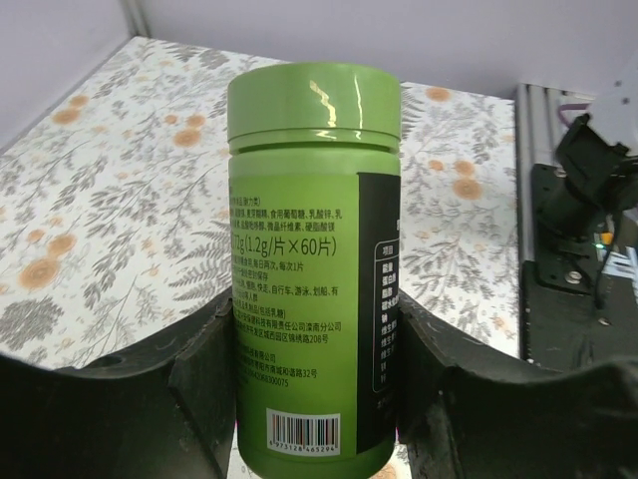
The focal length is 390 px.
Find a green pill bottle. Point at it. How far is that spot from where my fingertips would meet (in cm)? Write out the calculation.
Where the fingertips would meet: pixel (315, 293), depth ≈ 14.9 cm
Green pill bottle: pixel (315, 127), depth ≈ 9.0 cm
Forward = object depth - fingertip depth = 9.0 - 14.9 = -5.9 cm
Right of the fingertips ≈ 0.1 cm
Down from the fingertips ≈ -4.6 cm
Distance = √(forward² + right² + down²) = √((-5.9)² + 0.1² + (-4.6)²) = 7.5 cm
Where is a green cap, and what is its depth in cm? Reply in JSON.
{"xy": [289, 102], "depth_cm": 9.0}
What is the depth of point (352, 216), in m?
0.09
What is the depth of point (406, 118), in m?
0.61
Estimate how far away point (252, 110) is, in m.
0.09
